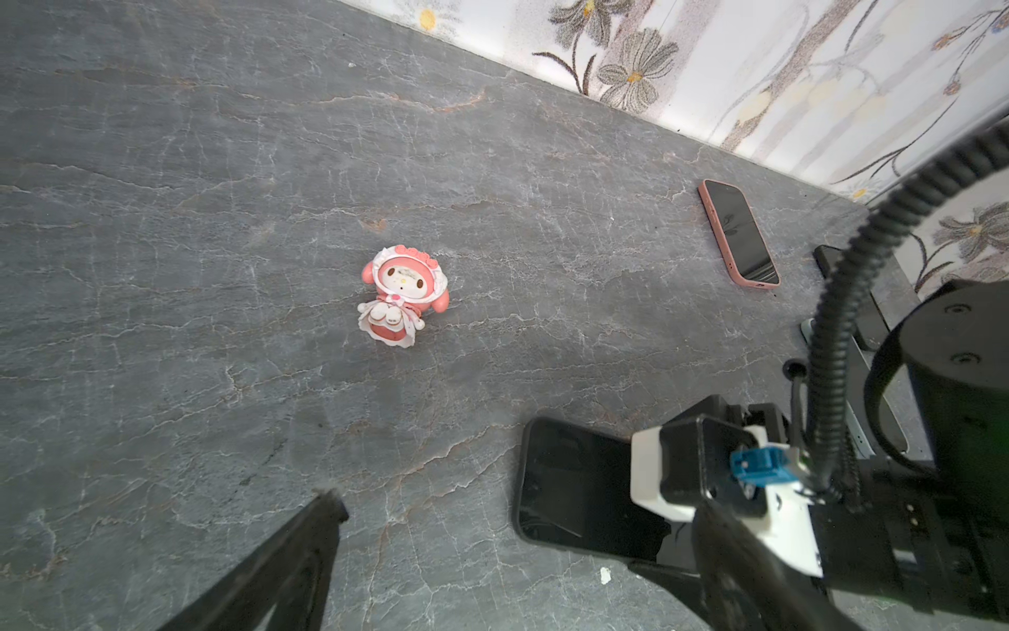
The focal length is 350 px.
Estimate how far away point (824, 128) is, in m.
0.579
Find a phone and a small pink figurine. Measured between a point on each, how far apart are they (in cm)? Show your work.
Phone: at (730, 215), depth ~ 45.4 cm
Small pink figurine: at (408, 279), depth ~ 23.1 cm
Gap in the image plane ~ 35.9 cm
Depth gap = 45.4 - 23.1 = 22.3 cm
Distance = sqrt(gap in the image plane**2 + depth gap**2) = sqrt(35.9**2 + 22.3**2) = 42.3 cm
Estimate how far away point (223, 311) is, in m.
0.221
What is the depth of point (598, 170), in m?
0.417
